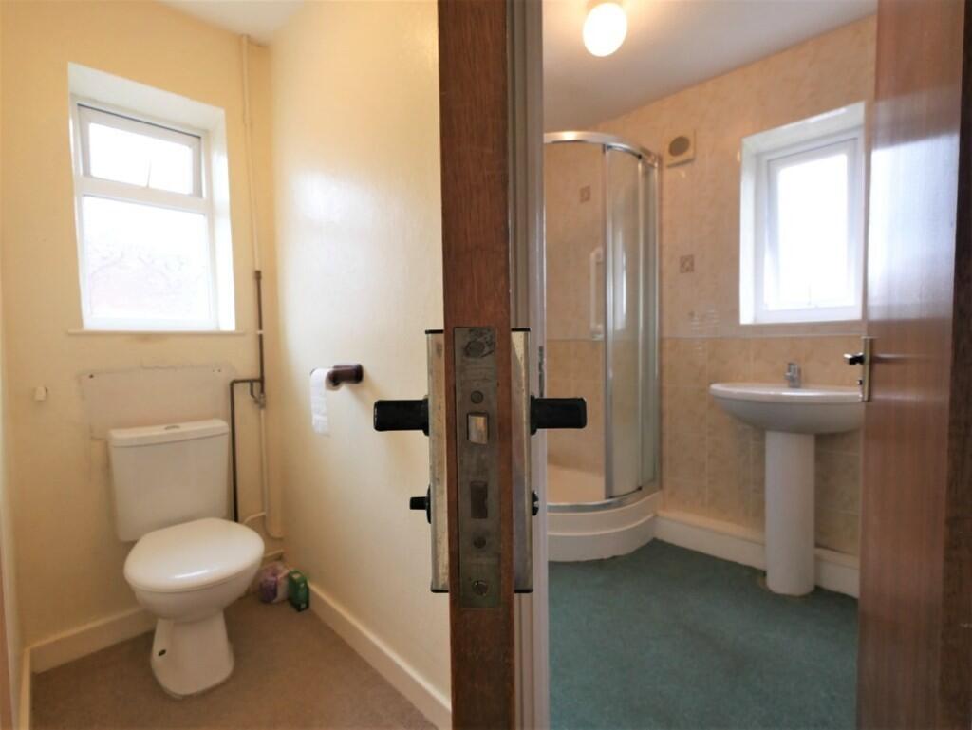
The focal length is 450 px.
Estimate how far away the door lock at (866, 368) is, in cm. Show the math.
Opposite edges: (864, 337), (864, 402)
Real span: about 16.1 cm
Span in pixels = 402 - 337 = 65 px
Distance = focal length * real span / span in pixels = 450 * 16.1 / 65 = 111.5 cm
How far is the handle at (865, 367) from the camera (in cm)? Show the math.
Opposite edges: (863, 337), (863, 402)
Real span: about 16.1 cm
Span in pixels = 402 - 337 = 65 px
Distance = focal length * real span / span in pixels = 450 * 16.1 / 65 = 111.5 cm
